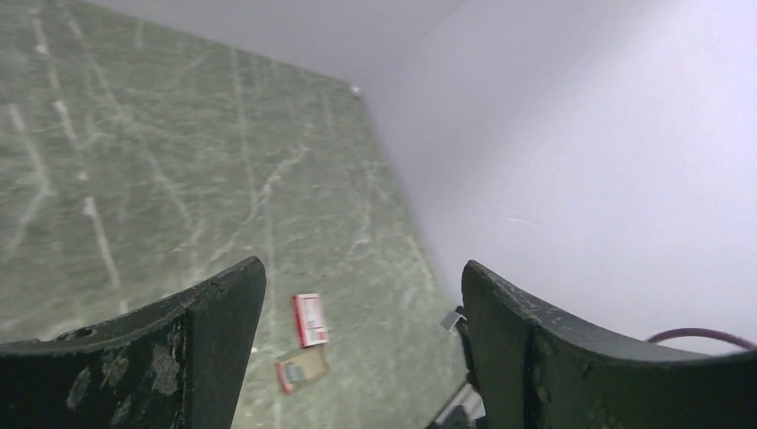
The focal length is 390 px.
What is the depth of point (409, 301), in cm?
73.0
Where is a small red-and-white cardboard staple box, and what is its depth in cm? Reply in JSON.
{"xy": [306, 301], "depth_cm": 52.6}
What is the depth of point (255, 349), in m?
0.453
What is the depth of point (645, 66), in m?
0.653
